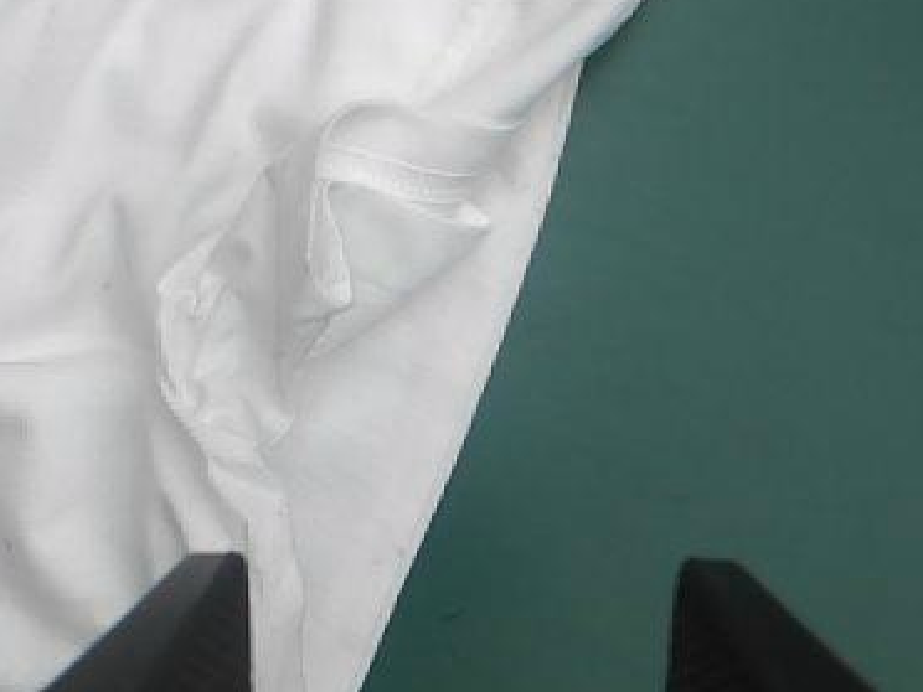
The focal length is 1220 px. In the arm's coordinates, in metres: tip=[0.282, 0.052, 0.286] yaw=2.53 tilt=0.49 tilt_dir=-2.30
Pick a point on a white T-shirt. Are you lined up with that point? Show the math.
White T-shirt: at (112, 125)
Spot straight below the gripper: (401, 538)
Gap right in the image ≈ -0.078 m
Gap up in the image ≈ 0.105 m
Image right, in the arm's axes = (cos(yaw), sin(yaw)) = (cos(2.53), sin(2.53)) = (-0.819, 0.574)
Image up, in the arm's axes = (-sin(yaw), cos(yaw)) = (-0.574, -0.819)
Move = gap right × image right + gap up × image up = -0.078 × (-0.819, 0.574) + 0.105 × (-0.574, -0.819) = (0.004, -0.131) m
Goal = tip + move = (0.282, 0.052) + (0.004, -0.131) = (0.286, -0.079) m
Length of the move = √(0.004² + (-0.131)²) = 0.131 m
Lined up (within 0.02 m)? 0.131 ≥ 0.02, so no
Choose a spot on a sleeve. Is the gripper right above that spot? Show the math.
Sleeve: at (306, 328)
Spot straight below the gripper: (401, 538)
Gap right in the image ≈ -0.025 m
Gap up in the image ≈ 0.050 m
Image right, in the arm's axes = (cos(yaw), sin(yaw)) = (cos(2.53), sin(2.53)) = (-0.819, 0.574)
Image up, in the arm's axes = (-sin(yaw), cos(yaw)) = (-0.574, -0.819)
Move = gap right × image right + gap up × image up = -0.025 × (-0.819, 0.574) + 0.050 × (-0.574, -0.819) = (-0.008, -0.055) m
Goal = tip + move = (0.282, 0.052) + (-0.008, -0.055) = (0.274, -0.003) m
Length of the move = √((-0.008)² + (-0.055)²) = 0.056 m
Lined up (within 0.02 m)? 0.056 ≥ 0.02, so no
